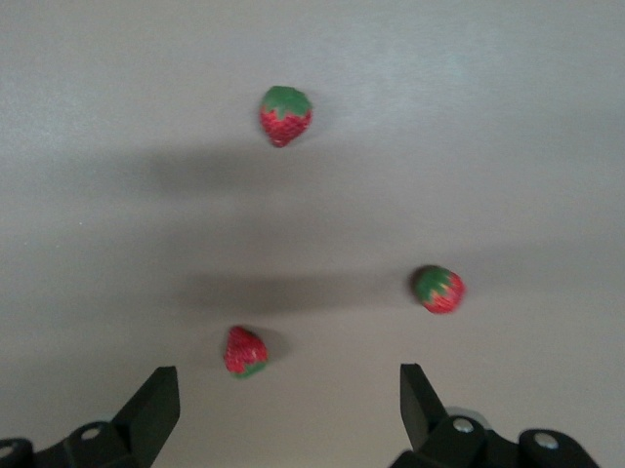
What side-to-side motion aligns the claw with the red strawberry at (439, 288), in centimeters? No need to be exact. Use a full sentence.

The left/right gap between the gripper fingers and the red strawberry at (439, 288) measures 9 centimeters right.

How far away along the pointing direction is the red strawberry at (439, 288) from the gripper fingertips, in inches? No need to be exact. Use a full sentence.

Moving straight along its axis, the tool tip reaches the level of the red strawberry at (439, 288) after 4 inches.

